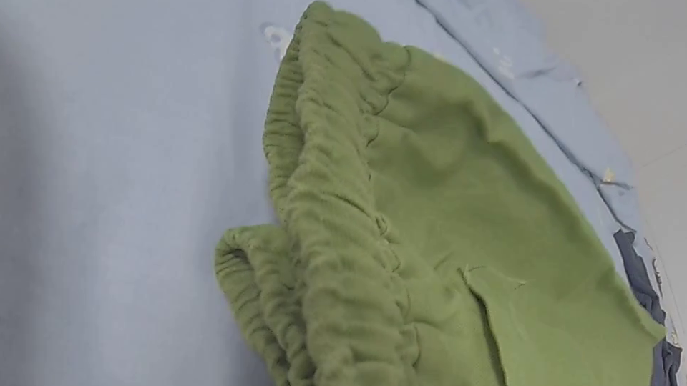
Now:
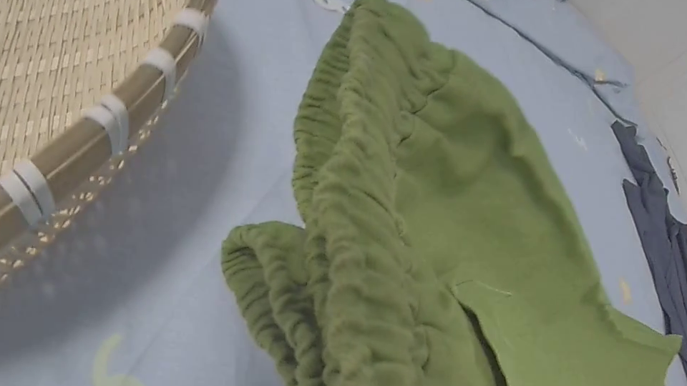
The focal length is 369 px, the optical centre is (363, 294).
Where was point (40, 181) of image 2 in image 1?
moved
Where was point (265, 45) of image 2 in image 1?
[133, 171]
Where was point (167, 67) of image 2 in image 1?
moved
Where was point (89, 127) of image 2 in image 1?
moved
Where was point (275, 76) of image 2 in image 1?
[138, 271]
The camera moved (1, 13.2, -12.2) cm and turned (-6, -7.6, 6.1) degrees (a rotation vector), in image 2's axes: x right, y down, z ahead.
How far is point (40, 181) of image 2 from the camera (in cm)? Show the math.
In image 1: it moved, so can't triangulate
Depth by eye ≈ 7.2 cm
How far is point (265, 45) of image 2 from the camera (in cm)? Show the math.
In image 1: (133, 171)
Lens distortion: too large to triangulate
Depth by eye ≈ 22.0 cm
